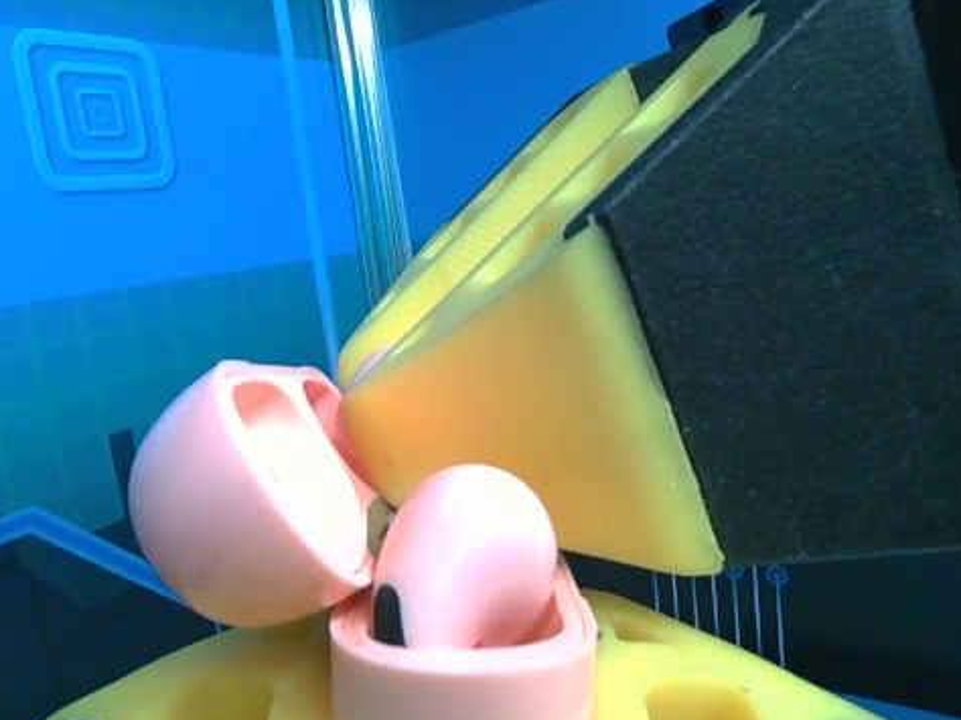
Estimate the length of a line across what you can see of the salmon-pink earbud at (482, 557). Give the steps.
True size ≈ 1.5 cm
Edge pixels: (380, 557), (560, 557)
Size in pixels = 560 - 380 = 180 px
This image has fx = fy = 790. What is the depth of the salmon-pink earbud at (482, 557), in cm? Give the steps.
Distance from the camera = focal length × true size / size in pixels = 790 × 1.5 / 180 = 6.6 cm
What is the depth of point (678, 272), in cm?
6.7
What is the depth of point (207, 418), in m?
0.06
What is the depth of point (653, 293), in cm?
6.7
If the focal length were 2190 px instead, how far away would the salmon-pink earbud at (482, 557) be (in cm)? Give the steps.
Distance from the camera = focal length × true size / size in pixels = 2190 × 1.5 / 180 = 18.2 cm
